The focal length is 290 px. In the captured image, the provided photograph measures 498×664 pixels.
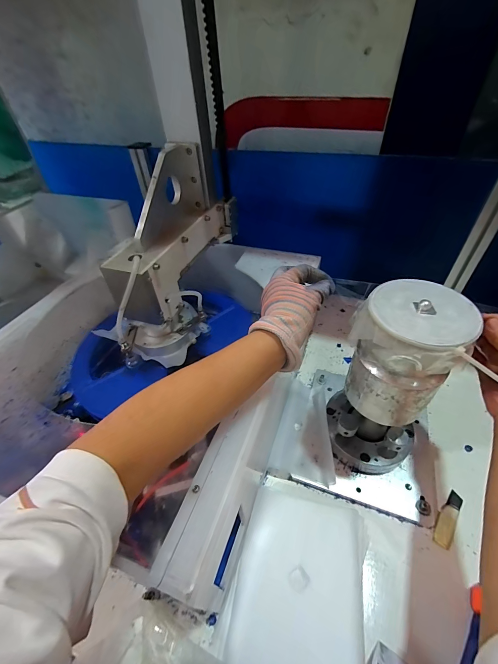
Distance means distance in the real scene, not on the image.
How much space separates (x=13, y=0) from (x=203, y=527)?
1.130 metres

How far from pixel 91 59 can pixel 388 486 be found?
119.7cm

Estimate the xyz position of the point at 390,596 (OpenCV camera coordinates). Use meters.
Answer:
(0.180, 0.335, 0.359)

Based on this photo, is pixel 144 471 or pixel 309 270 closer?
pixel 144 471

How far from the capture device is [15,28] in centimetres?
72.4

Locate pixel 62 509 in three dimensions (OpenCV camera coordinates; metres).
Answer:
(-0.123, 0.118, 0.189)

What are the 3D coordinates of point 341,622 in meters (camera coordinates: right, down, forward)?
(0.111, 0.349, 0.339)

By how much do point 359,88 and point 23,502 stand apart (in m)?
0.849

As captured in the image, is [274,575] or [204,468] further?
[274,575]

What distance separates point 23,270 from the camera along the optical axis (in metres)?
0.856

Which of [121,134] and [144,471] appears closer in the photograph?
[144,471]

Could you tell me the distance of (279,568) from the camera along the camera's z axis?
1.241 ft

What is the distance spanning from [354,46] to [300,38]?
11.1 centimetres

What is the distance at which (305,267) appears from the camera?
14.47 inches

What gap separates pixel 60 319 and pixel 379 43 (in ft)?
2.651

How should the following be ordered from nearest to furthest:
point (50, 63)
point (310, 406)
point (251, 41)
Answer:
1. point (310, 406)
2. point (251, 41)
3. point (50, 63)

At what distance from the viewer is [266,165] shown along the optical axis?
2.168 feet

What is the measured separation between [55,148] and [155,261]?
2.388ft

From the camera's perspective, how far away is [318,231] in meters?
0.717

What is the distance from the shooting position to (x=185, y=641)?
33.6cm

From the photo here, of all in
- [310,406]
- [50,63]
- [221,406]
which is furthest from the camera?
[50,63]

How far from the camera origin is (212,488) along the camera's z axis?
28.6 centimetres

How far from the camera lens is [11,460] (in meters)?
0.321
